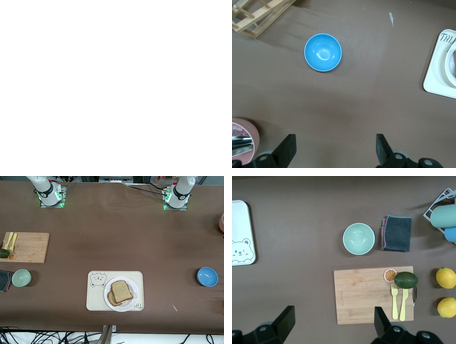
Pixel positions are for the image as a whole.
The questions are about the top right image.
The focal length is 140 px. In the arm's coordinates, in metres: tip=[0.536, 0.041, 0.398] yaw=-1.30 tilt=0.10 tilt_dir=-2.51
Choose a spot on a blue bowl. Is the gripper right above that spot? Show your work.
Blue bowl: pixel (323, 52)
Spot straight below the gripper: (339, 82)
Error right in the image ≈ -0.056 m
Error up in the image ≈ 0.123 m
Image right, in the arm's axes = (cos(yaw), sin(yaw)) = (cos(-1.30), sin(-1.30)) = (0.267, -0.964)
Image up, in the arm's axes = (-sin(yaw), cos(yaw)) = (0.964, 0.267)
Move = error right · image right + error up · image up = -0.056 · (0.267, -0.964) + 0.123 · (0.964, 0.267) = (0.104, 0.087) m
Goal = tip + move = (0.536, 0.041) + (0.104, 0.087) = (0.640, 0.128) m
Distance to move = √(0.104² + 0.087²) = 0.136 m
Lined up (within 0.02 m)? 0.136 ≥ 0.02, so no
